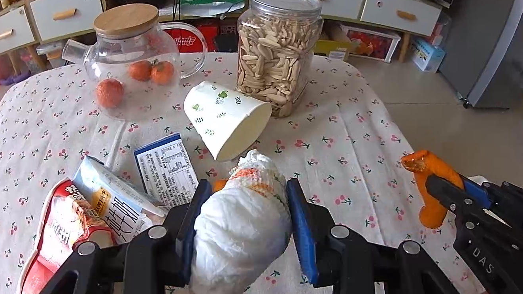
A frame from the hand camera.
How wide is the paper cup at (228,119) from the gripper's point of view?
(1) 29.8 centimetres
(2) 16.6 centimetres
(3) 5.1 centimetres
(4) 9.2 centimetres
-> 4
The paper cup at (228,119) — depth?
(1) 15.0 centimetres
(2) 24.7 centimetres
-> 2
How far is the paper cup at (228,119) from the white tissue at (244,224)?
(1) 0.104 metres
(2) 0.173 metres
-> 2
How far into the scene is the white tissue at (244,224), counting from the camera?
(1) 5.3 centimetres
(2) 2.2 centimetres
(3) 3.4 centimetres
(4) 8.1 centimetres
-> 4
